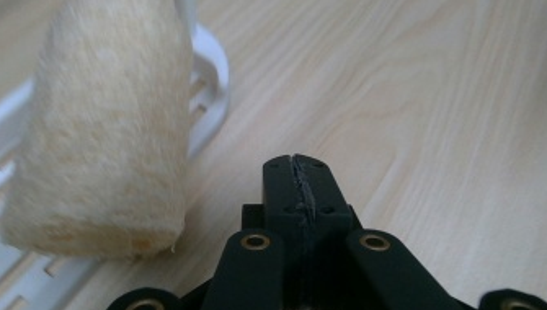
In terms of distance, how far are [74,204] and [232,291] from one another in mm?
53

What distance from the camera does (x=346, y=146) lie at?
0.16m

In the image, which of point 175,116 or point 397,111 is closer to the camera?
point 175,116

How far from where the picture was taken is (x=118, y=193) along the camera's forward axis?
0.296 ft

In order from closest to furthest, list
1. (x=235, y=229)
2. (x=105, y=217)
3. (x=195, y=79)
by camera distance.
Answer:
(x=105, y=217) → (x=235, y=229) → (x=195, y=79)

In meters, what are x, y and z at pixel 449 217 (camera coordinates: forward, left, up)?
(0.148, -0.073, -0.026)

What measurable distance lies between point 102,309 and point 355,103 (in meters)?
0.13

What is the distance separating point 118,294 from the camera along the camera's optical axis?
11.9 cm

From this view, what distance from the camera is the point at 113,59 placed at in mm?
99

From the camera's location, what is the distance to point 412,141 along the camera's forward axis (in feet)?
0.54

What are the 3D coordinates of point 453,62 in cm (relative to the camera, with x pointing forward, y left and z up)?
(18.8, -9.3, 4.8)

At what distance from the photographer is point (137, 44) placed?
10.4 cm

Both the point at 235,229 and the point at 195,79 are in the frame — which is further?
the point at 195,79

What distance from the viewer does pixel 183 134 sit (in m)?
0.11

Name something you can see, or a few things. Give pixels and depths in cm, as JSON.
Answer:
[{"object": "beige sponge", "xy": [98, 121], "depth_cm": 9.1}]

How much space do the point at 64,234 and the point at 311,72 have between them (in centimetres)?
12.6

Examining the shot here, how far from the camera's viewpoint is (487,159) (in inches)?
6.46

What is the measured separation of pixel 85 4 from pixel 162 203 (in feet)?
0.21
